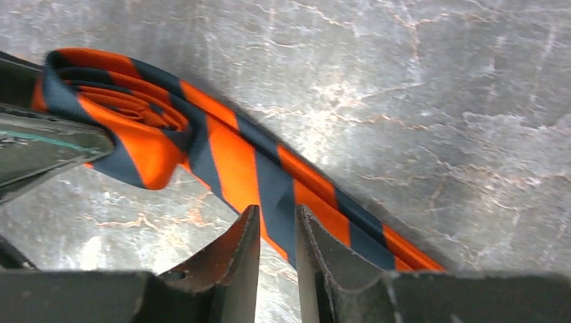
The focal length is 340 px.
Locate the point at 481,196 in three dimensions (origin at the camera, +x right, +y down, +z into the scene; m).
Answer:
(0.079, 0.014, 0.137)

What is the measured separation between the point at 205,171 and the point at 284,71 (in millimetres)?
66

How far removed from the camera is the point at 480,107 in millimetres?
134

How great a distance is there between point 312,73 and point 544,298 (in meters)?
0.139

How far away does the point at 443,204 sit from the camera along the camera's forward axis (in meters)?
0.144

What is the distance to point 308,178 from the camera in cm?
16.2

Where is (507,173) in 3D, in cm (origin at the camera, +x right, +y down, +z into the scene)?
(8.6, 0.5, 13.3)

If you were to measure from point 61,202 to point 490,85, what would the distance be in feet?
0.942

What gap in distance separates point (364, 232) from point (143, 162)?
10.7 centimetres

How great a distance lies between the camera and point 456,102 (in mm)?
137

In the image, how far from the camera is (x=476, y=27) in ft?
0.430

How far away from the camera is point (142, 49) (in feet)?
0.661

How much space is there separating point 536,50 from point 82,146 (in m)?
0.183

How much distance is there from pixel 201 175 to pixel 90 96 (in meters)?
0.064

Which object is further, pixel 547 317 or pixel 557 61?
pixel 557 61

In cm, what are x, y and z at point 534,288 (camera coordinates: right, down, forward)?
(2.4, 1.2, 3.3)

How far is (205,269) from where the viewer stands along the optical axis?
7.7cm

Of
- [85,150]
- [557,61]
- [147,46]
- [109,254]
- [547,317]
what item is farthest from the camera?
[109,254]

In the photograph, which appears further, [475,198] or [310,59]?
[310,59]

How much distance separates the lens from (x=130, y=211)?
0.739ft

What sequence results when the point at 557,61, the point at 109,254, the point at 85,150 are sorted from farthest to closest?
1. the point at 109,254
2. the point at 85,150
3. the point at 557,61

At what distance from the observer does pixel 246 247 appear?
9.4 centimetres

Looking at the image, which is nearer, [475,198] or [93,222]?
[475,198]
